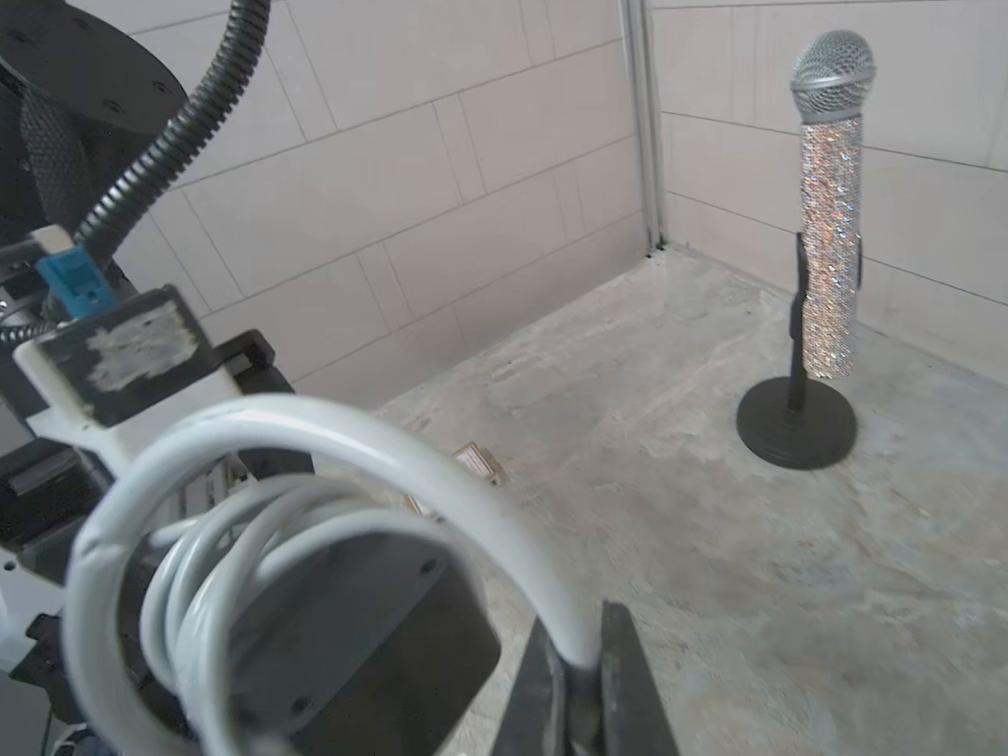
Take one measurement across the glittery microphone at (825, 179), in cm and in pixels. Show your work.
Physical size ≈ 23.4 cm
Edge pixels: (812, 375), (835, 31)
Size in the image = √((835 − 812)² + (375 − 31)²) = 345 px
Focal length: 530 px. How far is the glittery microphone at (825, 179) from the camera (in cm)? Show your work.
Depth = focal length × physical size ÷ size in the image = 530 × 23.4 ÷ 345 = 35.9 cm
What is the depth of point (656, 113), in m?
0.812
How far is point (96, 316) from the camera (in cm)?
14.6
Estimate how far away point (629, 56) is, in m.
0.784
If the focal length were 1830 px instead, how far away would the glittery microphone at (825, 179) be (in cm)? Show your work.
Depth = focal length × physical size ÷ size in the image = 1830 × 23.4 ÷ 345 = 124.1 cm
